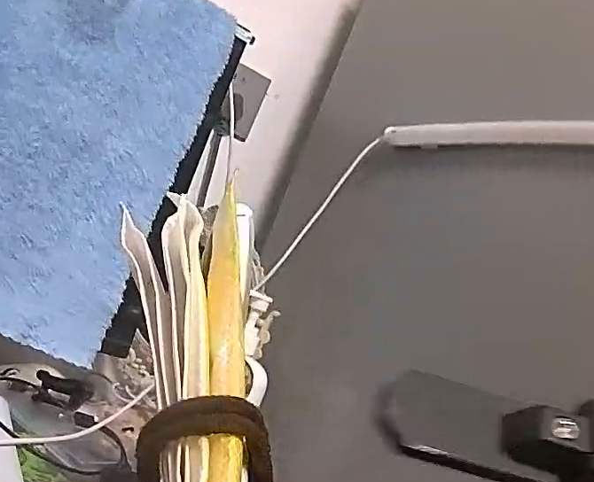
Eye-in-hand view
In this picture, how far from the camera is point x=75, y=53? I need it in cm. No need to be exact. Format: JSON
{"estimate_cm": 55}
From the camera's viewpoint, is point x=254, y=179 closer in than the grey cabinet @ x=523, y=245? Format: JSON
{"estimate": false}
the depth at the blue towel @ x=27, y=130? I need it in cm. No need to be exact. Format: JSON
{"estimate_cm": 53}
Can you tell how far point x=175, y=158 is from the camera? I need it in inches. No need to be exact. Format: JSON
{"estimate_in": 25}
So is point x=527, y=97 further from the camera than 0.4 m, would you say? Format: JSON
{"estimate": true}
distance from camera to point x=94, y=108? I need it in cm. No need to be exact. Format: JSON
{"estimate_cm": 57}
